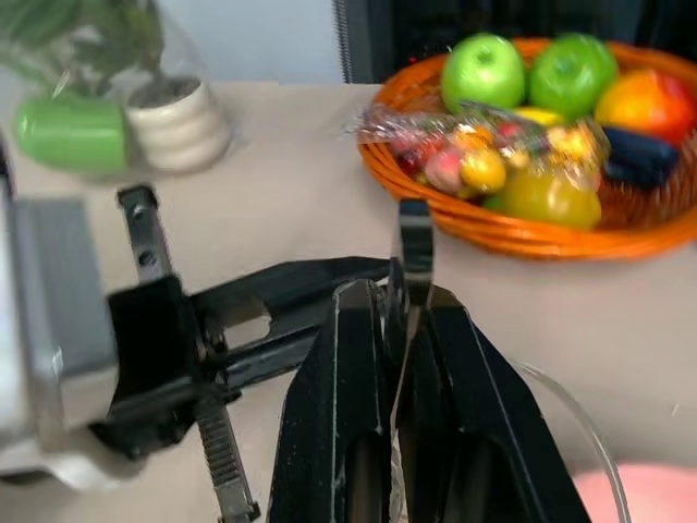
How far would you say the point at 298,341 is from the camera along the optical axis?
131mm

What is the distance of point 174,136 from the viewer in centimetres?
42.1

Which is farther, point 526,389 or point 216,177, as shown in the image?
point 216,177

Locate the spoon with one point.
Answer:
[415, 246]

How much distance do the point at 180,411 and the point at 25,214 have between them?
72mm

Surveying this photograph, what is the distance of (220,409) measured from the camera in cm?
13.5

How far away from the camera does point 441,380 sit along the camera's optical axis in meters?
0.065

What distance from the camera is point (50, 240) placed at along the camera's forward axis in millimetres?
86

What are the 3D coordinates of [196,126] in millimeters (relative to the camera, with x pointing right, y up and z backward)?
(-144, 135, -426)

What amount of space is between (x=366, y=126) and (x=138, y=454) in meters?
0.275

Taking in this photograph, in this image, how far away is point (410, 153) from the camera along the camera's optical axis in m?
0.320

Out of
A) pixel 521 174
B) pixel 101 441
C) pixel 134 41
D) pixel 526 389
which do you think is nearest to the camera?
pixel 526 389

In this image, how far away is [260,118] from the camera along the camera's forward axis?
20.26 inches

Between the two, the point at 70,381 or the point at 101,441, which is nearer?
the point at 70,381

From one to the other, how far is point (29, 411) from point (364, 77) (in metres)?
0.715

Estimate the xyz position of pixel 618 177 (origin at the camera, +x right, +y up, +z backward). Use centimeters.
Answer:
(20.2, 6.3, -31.3)

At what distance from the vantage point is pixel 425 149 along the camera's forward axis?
313 millimetres

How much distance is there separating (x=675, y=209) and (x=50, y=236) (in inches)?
13.48
